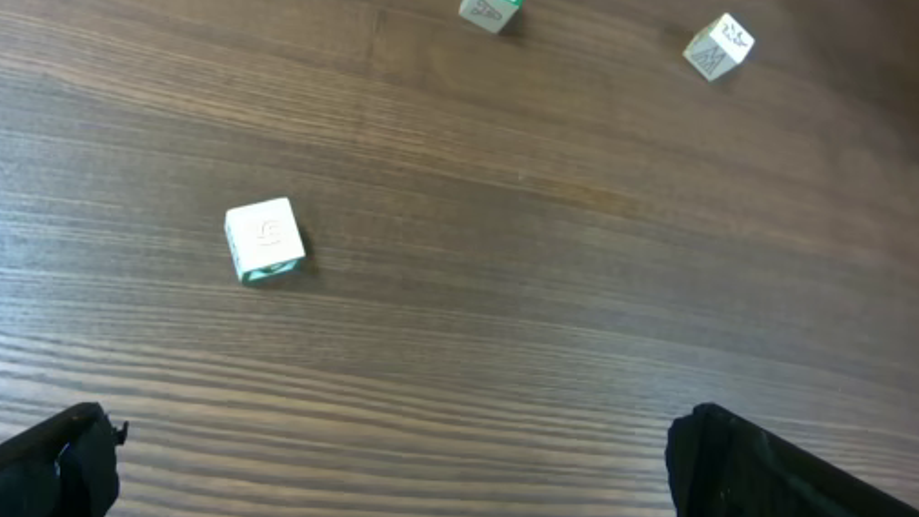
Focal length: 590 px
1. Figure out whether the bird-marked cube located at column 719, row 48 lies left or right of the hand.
right
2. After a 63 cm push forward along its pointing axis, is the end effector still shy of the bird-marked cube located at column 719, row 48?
no
